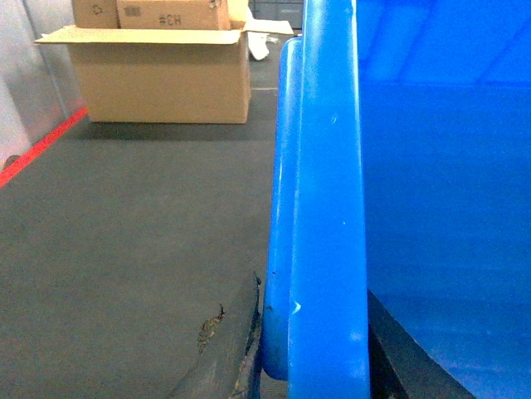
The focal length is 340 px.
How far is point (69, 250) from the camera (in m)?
0.549
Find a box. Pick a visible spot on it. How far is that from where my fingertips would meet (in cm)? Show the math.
Where the fingertips would meet: at (303, 282), depth ≈ 10.0 cm
Box: at (91, 12), depth ≈ 86.7 cm
Ahead = object depth - fingertip depth = 86.7 - 10.0 = 76.7 cm
Right of the fingertips ≈ -48.0 cm
Down from the fingertips ≈ -52.4 cm
Total distance = sqrt(ahead^2 + right^2 + down^2) = sqrt(76.7^2 + (-48.0)^2 + (-52.4)^2) = 104.6 cm
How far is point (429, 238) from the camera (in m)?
0.242
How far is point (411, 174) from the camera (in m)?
0.259
